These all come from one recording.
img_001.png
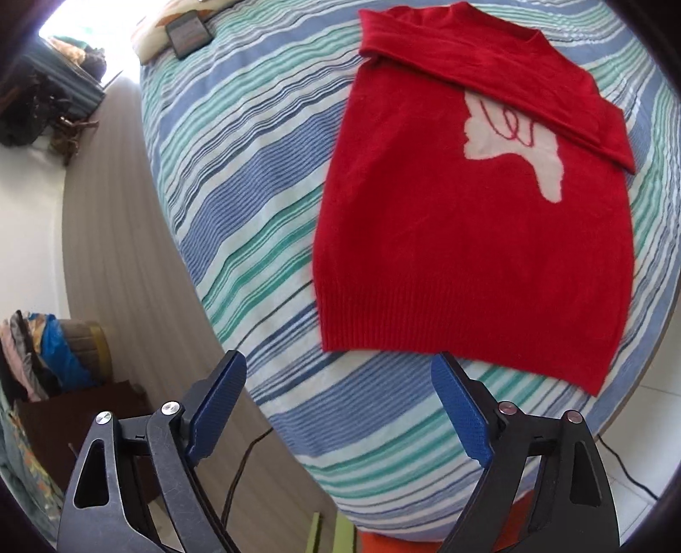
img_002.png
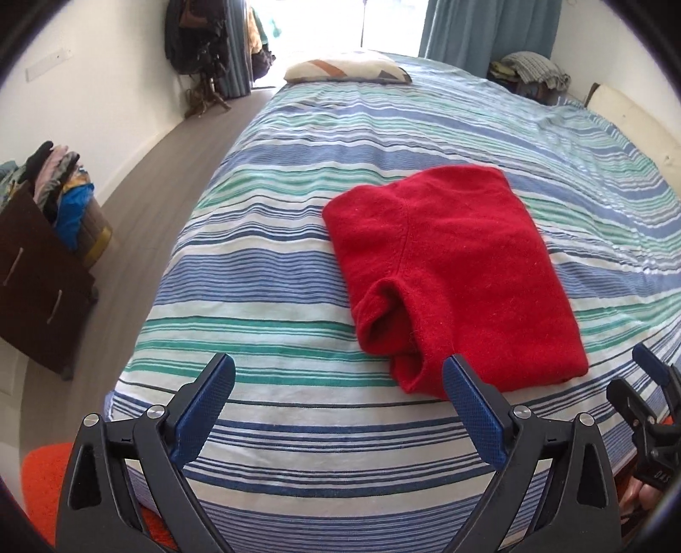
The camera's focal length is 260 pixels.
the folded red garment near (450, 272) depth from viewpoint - 6.9 in.
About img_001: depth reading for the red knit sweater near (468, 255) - 6.9 in.
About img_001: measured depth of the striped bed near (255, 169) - 8.3 in.
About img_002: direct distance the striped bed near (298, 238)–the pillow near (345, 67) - 26.9 in.
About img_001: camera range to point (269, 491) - 23.9 in.
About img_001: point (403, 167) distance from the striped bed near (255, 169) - 5.0 in.
